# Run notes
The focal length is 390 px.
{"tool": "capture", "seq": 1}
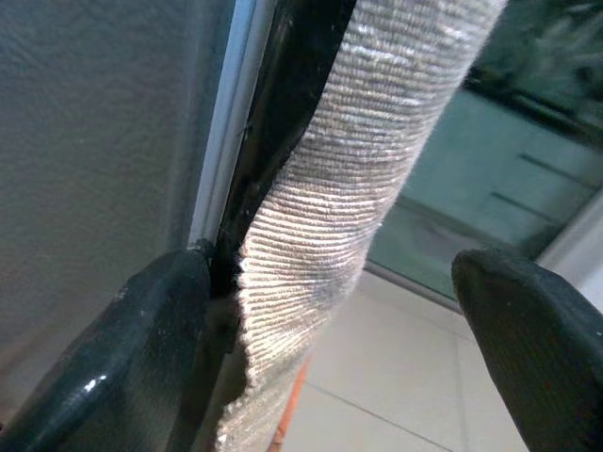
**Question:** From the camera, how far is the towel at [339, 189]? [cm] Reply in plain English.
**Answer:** I'd estimate 8.9 centimetres.

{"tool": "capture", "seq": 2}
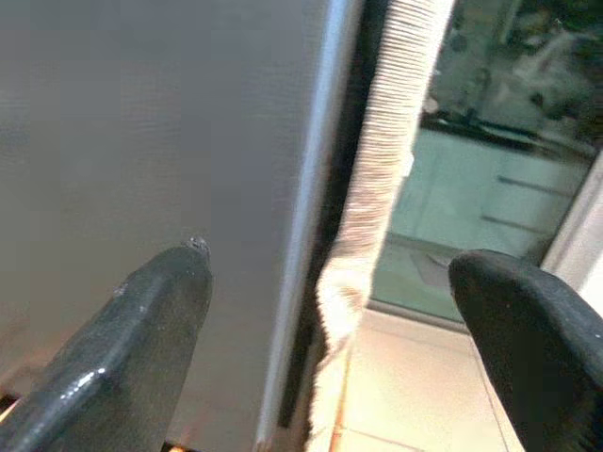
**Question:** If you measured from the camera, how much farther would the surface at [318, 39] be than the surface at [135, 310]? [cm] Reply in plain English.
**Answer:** The surface at [318, 39] sits 5.7 centimetres further back.

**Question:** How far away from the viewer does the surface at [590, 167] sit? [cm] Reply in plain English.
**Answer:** I'd say 105.0 centimetres.

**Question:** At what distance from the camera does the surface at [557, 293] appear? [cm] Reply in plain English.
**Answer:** Roughly 6.8 centimetres from the viewpoint.

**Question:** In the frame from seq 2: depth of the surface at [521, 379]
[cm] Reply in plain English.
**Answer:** 7.3 centimetres or so.

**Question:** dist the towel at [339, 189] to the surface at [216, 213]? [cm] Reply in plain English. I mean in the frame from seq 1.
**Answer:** Around 3.1 centimetres.

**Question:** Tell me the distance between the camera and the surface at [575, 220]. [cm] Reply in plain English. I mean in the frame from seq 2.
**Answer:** 109.6 centimetres, roughly.

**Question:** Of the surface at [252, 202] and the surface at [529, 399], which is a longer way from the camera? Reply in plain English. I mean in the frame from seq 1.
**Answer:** The farther one is the surface at [252, 202].

